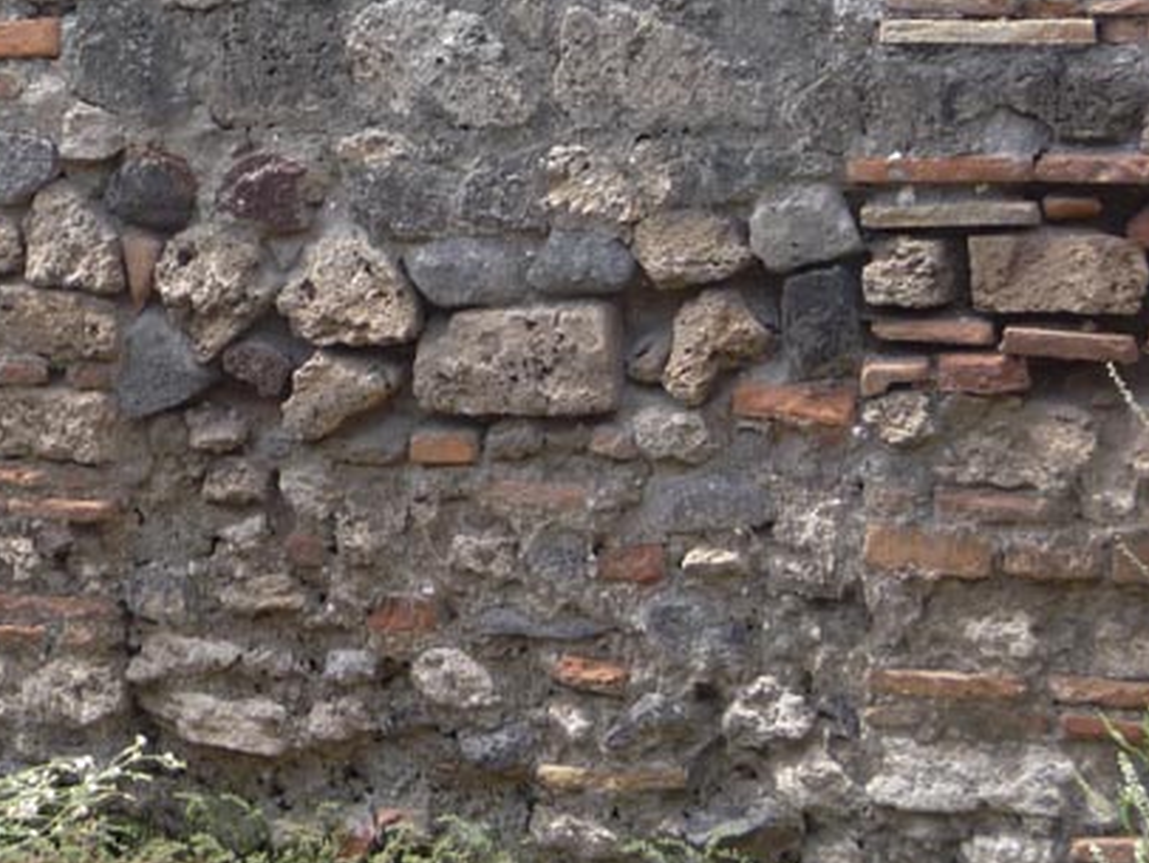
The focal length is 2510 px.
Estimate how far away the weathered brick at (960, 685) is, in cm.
416.4
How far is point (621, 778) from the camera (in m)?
4.348
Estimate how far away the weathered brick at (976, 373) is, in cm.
415.8
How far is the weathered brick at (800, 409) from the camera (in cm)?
423.9
